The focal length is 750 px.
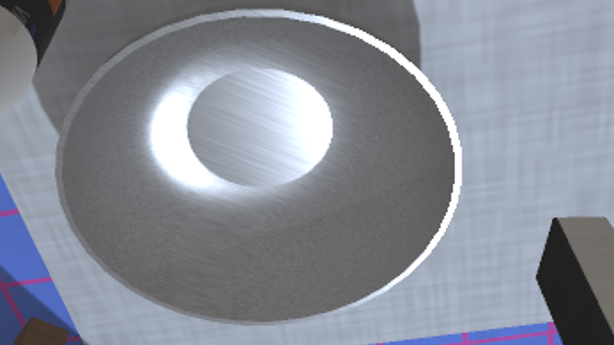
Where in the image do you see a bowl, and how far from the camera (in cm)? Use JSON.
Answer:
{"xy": [259, 165], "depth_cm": 39.2}

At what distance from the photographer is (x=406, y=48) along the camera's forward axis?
14.06 inches

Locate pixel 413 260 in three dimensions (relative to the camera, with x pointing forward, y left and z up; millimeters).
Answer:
(375, -52, -43)

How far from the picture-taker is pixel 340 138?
383 millimetres

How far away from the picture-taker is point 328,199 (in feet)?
1.323

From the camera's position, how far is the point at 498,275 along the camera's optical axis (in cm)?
45.8

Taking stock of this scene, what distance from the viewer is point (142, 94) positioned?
1.155ft

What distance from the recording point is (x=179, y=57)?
342 mm

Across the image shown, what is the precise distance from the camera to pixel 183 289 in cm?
39.5

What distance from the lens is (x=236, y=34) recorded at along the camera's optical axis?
1.102 feet

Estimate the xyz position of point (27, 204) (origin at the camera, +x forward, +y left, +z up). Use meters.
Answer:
(0.406, 0.153, -0.017)
